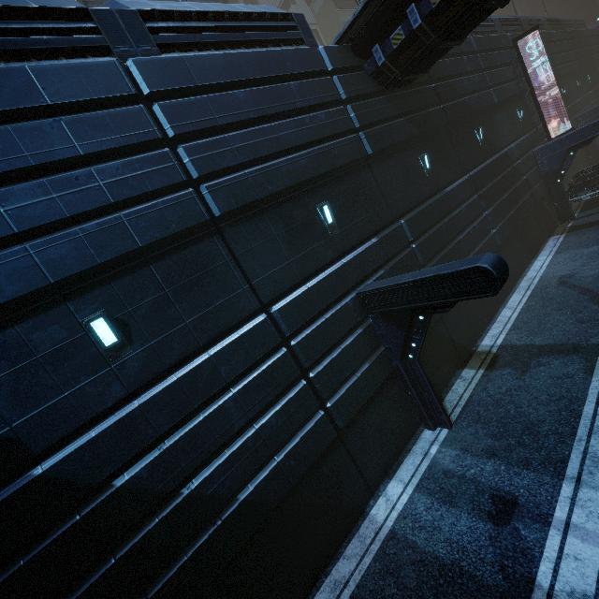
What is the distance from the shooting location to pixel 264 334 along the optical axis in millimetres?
6859

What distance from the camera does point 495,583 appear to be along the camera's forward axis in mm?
5375

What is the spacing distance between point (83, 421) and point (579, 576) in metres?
8.64

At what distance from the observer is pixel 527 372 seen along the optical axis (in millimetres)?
9422

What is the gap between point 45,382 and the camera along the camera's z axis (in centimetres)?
488

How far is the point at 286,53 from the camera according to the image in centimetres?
845

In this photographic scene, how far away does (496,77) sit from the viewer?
16.7m

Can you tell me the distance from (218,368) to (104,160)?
4.63 meters

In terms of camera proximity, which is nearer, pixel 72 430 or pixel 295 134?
pixel 72 430

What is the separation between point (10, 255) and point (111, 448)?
351 cm

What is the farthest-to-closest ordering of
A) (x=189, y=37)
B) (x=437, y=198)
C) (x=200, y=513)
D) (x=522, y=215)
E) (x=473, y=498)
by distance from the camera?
(x=522, y=215) → (x=437, y=198) → (x=189, y=37) → (x=473, y=498) → (x=200, y=513)

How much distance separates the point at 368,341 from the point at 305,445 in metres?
3.28

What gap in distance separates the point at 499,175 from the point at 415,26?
31.6 feet

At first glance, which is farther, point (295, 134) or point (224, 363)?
point (295, 134)

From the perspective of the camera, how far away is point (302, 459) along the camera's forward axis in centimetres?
693

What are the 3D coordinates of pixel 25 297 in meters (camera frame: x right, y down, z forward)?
(-4.36, -0.04, 4.77)

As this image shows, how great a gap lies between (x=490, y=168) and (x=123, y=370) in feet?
56.9

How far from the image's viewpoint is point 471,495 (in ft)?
22.8

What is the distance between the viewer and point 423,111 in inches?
474

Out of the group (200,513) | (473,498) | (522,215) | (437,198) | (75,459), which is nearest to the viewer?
(75,459)

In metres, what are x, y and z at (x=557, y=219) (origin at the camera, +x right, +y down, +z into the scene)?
(16.69, -5.18, 19.39)

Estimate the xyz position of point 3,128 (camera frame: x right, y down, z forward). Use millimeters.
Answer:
(-4826, -2783, 4879)

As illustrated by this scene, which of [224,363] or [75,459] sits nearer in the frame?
[75,459]
